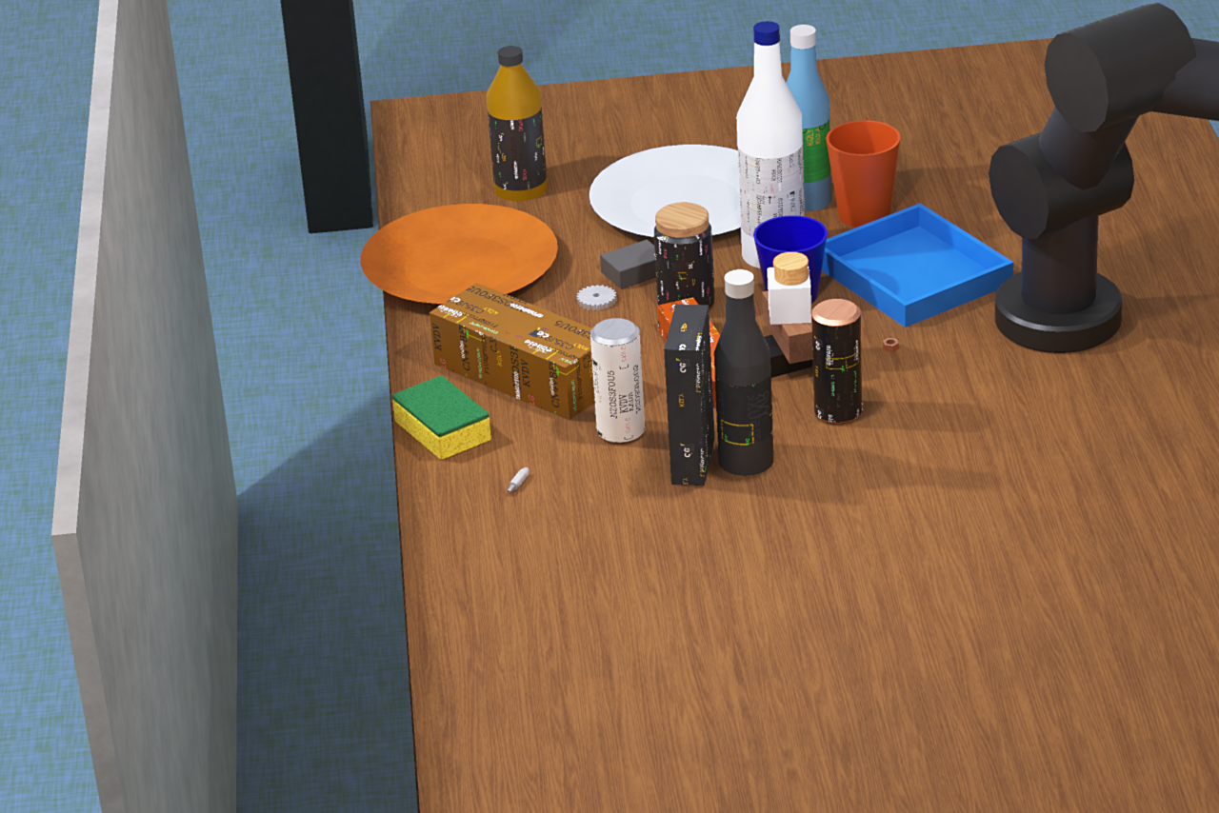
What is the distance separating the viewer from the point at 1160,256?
3.852 metres

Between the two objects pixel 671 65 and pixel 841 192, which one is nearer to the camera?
pixel 841 192

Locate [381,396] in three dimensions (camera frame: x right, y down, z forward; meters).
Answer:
(-0.340, -0.015, 4.857)

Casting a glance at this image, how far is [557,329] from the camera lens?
3652mm

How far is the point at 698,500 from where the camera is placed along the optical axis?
11.414ft

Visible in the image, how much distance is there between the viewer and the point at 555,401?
11.890 ft

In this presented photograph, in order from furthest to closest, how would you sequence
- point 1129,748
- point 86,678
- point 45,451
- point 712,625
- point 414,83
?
point 414,83 > point 45,451 > point 712,625 > point 1129,748 > point 86,678

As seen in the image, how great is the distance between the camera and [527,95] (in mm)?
3982

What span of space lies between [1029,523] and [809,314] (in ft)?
1.276

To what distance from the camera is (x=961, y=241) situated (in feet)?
12.697

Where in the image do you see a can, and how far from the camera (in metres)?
(837, 361), 3.539 metres

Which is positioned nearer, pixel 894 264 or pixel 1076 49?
pixel 1076 49

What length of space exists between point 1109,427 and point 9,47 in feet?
9.696

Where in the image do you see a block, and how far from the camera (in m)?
[789,302], 3.635 m

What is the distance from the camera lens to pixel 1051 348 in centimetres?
367.9

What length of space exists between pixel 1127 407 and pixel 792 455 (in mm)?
376

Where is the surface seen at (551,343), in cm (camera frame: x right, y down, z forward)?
(-6.4, -7.0, 362.9)

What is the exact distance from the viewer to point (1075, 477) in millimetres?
3476

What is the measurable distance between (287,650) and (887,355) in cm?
105.2
